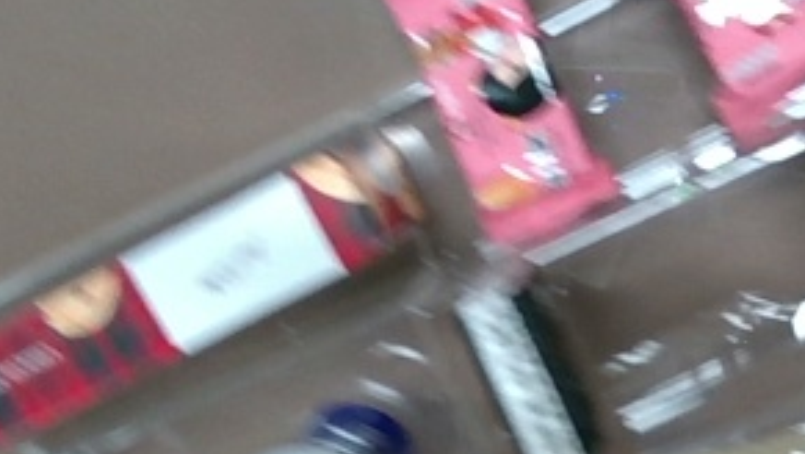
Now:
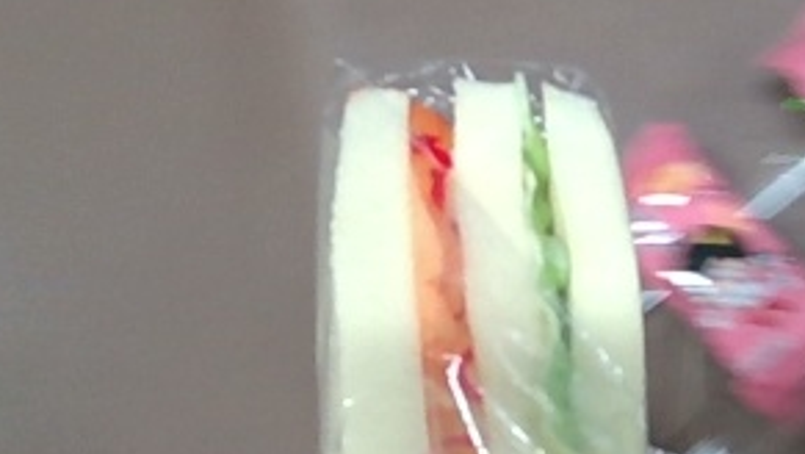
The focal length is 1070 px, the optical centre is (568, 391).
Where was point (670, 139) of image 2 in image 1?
out of view
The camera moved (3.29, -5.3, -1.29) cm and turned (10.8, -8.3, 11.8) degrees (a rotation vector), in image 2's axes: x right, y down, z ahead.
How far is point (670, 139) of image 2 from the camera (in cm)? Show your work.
Match in image 1: out of view, so can't triangulate
Estimated depth ≈ 44.1 cm
